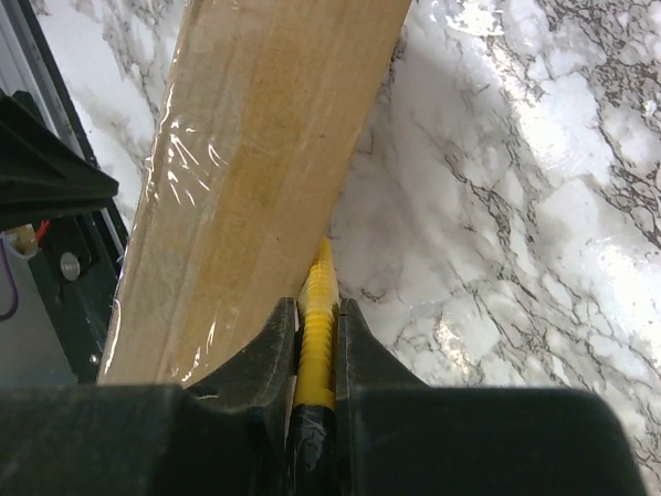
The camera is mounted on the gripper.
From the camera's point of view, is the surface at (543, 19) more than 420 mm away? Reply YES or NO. NO
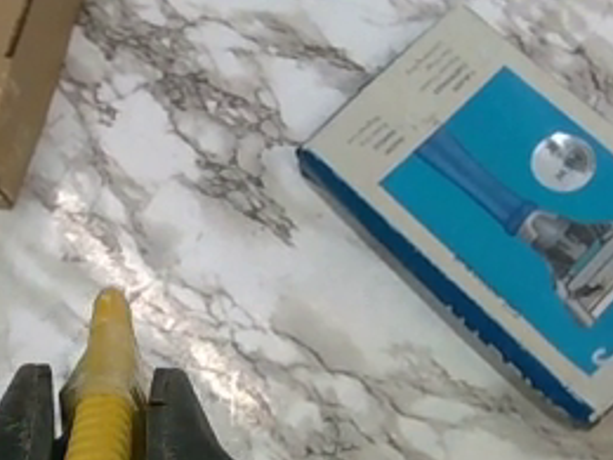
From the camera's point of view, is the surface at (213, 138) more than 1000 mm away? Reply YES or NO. NO
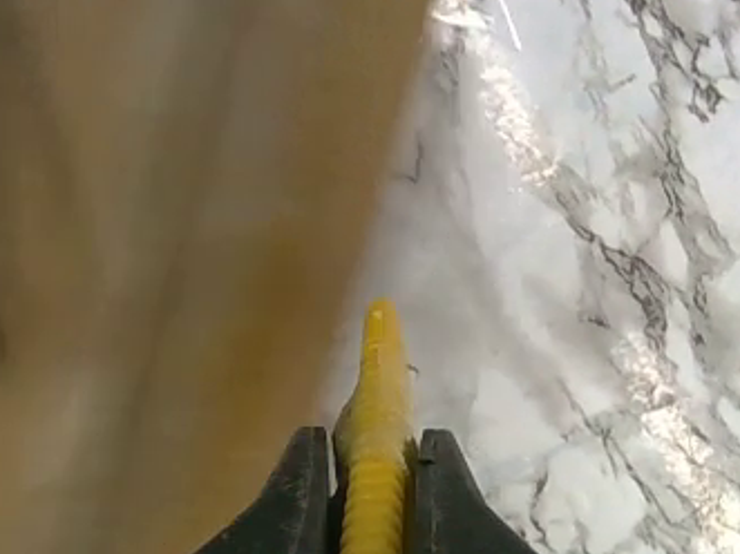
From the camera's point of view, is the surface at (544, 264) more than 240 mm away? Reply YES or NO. YES
